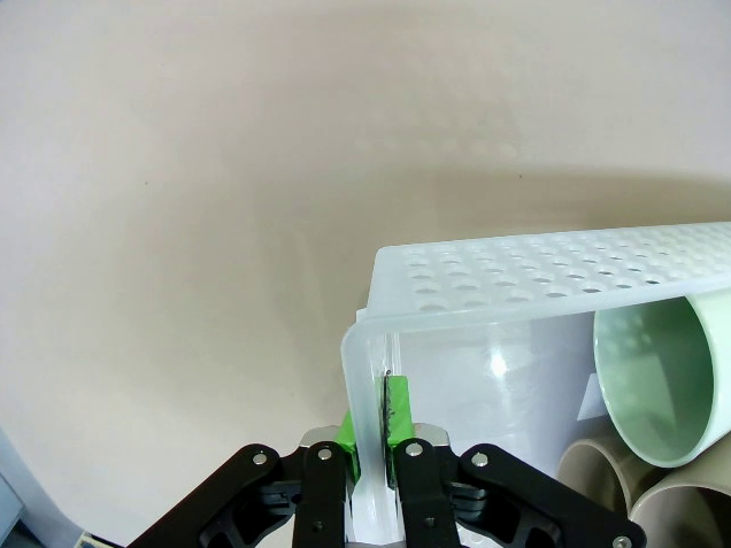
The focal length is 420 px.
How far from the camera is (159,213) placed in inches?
7.83

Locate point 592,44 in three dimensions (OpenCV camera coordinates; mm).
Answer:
(101, -103, 146)

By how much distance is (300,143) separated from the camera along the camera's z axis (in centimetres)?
17.9

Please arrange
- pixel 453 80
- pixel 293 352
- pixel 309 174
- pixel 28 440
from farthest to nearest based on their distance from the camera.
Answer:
1. pixel 28 440
2. pixel 293 352
3. pixel 309 174
4. pixel 453 80

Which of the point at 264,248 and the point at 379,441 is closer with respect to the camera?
the point at 379,441

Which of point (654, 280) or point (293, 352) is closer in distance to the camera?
point (654, 280)

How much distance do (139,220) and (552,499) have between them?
8.69 inches

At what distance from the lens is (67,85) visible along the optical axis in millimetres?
173

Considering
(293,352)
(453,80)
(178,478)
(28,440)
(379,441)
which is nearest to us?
(379,441)

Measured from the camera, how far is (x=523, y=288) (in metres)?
0.106

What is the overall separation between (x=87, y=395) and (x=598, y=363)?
350 mm

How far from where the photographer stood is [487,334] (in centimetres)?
20.3

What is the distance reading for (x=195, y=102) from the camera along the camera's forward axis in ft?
0.573

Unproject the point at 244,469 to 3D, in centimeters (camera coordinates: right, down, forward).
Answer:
(-3.0, 4.8, 9.3)

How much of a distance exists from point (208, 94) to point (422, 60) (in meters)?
0.098

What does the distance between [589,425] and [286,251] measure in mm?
212

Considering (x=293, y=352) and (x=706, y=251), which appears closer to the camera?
(x=706, y=251)

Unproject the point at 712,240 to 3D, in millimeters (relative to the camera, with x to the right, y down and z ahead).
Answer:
(148, -15, 134)

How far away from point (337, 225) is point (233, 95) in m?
0.078

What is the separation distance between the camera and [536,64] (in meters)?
0.154

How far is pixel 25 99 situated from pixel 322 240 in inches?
8.24

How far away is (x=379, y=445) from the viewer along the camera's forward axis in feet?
0.356

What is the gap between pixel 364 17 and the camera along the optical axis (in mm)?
154
